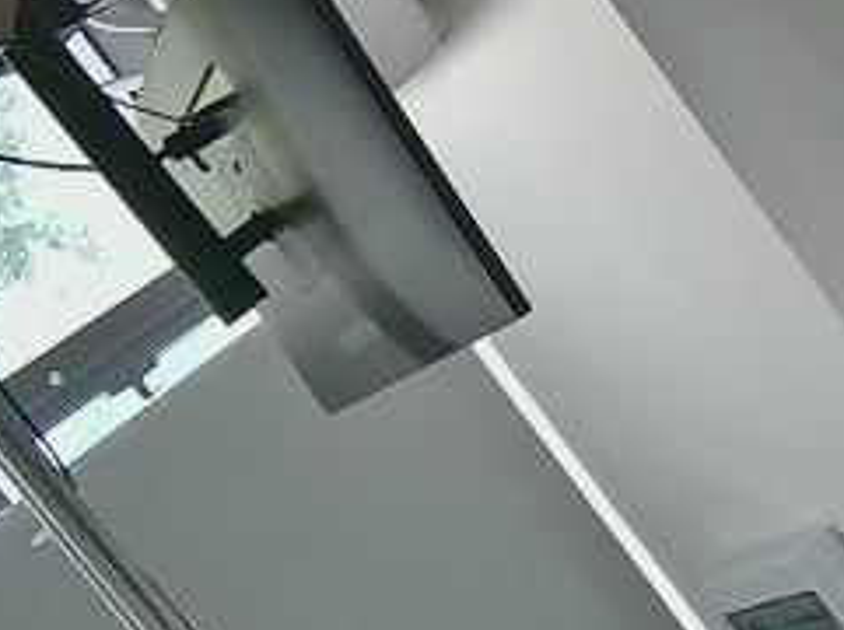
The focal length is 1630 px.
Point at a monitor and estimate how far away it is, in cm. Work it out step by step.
Position in the image: (281, 173)
Endpoints: (165, 19), (395, 378)
Size in the image = sqrt((395 - 165)^2 + (378 - 19)^2) = 426 px
True size ≈ 31.5 cm
Depth = focal length * true size / size in the image = 1630 * 31.5 / 426 = 120.5 cm
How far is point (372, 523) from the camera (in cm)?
277.4
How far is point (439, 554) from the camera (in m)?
2.810
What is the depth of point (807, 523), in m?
2.705
